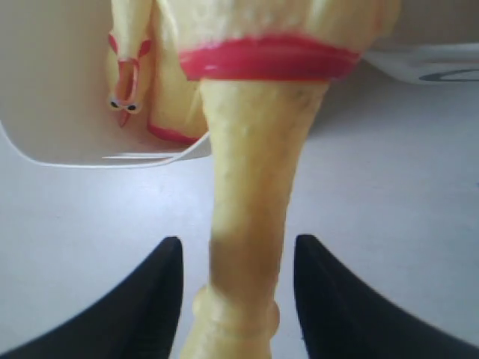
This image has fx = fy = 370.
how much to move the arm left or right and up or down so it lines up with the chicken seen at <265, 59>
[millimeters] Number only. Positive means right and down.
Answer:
[7, -64]
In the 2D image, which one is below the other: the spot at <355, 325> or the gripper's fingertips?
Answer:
the spot at <355, 325>
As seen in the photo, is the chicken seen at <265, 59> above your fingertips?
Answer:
yes
